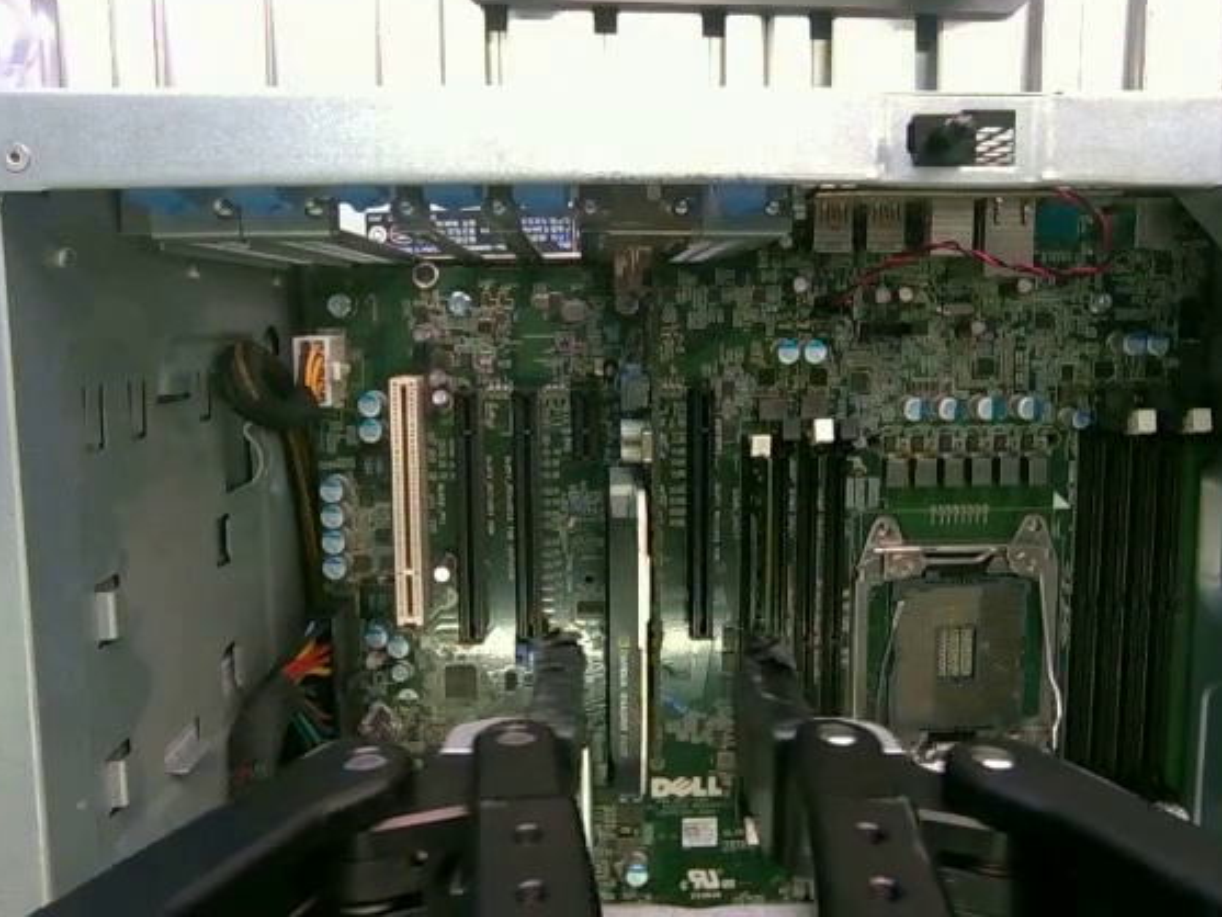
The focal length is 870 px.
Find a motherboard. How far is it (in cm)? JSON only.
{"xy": [808, 439], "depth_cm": 30.2}
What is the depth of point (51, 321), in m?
0.168
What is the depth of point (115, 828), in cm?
18.9
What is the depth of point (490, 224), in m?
0.196
